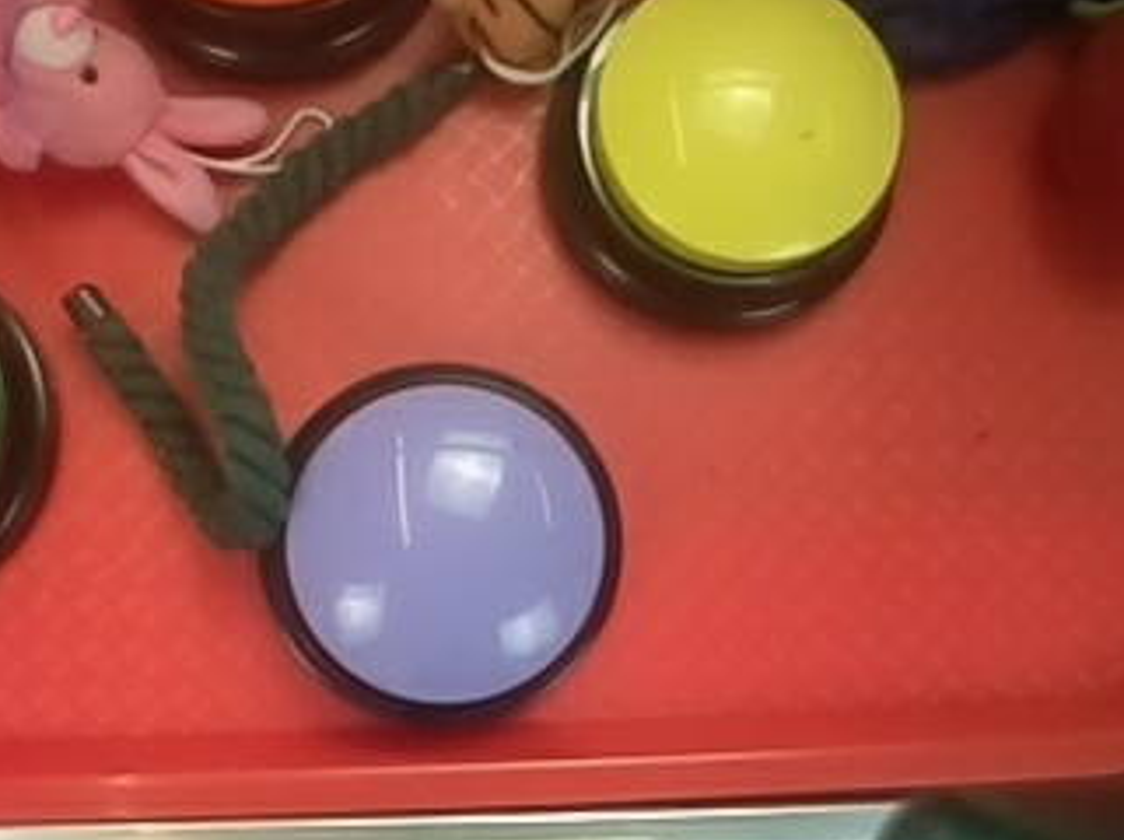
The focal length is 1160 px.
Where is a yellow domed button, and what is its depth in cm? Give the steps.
Location: (744, 92)
Edge pixels: (634, 9), (855, 229)
Apparent span = sqrt((855 - 634)^2 + (229 - 9)^2) = 312 px
Actual span: about 7.2 cm
Depth = focal length * actual span / apparent span = 1160 * 7.2 / 312 = 26.8 cm
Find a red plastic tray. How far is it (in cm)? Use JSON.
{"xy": [954, 523], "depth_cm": 28.9}
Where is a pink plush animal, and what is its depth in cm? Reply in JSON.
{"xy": [12, 75], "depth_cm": 26.8}
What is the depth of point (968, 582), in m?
0.289
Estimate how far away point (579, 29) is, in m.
0.280
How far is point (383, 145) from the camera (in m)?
0.286
